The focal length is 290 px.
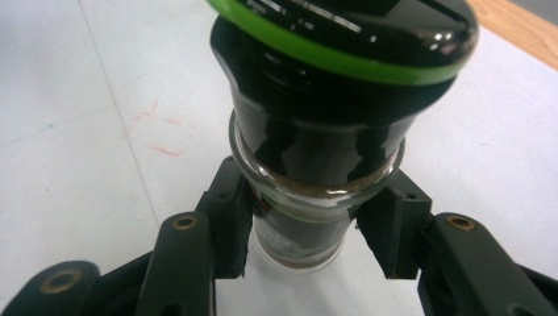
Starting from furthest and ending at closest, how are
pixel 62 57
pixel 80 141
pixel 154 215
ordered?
1. pixel 62 57
2. pixel 80 141
3. pixel 154 215

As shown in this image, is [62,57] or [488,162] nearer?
[488,162]

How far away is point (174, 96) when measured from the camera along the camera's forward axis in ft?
0.66

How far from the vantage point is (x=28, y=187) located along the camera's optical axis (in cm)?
16.5

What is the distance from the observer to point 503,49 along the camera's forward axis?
0.739 feet

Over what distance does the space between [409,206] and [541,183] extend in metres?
0.15

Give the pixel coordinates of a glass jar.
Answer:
(309,198)

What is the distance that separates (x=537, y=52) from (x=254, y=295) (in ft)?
1.03

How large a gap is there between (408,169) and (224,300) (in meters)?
0.12

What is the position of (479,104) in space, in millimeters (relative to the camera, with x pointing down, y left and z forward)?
(-37, -140, 196)

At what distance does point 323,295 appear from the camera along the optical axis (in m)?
0.13

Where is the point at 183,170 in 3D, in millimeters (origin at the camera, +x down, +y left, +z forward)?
(7, 56, 170)

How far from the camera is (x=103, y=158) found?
175 millimetres

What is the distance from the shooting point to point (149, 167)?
0.17 m

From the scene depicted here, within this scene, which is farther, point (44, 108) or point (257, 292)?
point (44, 108)

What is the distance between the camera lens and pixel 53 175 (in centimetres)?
16.9

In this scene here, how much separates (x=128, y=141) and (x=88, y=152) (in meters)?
0.02

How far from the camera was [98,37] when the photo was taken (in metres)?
0.24
